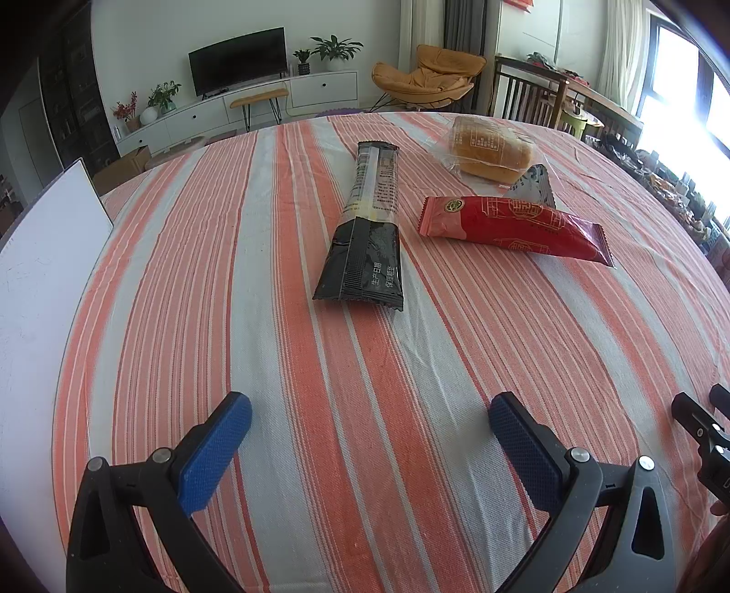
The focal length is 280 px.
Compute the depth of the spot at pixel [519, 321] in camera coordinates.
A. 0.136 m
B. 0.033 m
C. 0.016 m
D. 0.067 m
A.
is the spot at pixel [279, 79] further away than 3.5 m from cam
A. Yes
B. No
B.
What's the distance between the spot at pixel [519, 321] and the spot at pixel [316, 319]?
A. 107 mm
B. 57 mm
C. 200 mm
A.
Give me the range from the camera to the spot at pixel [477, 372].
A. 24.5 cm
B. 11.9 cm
B.
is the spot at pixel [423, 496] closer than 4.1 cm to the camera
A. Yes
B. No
B.
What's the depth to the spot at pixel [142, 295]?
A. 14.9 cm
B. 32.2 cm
A.
